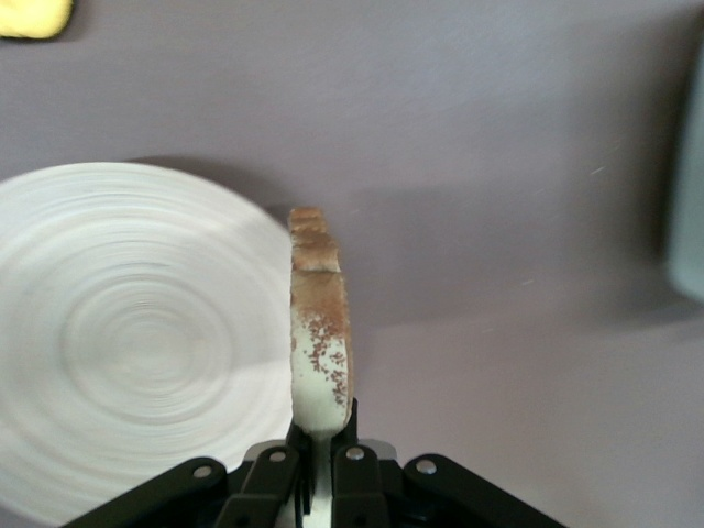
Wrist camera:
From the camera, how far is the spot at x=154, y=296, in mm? It's about 315 mm away.
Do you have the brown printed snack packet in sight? no
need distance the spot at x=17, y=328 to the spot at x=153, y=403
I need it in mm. About 111 mm, straight-line.
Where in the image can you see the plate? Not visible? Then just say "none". x=133, y=342
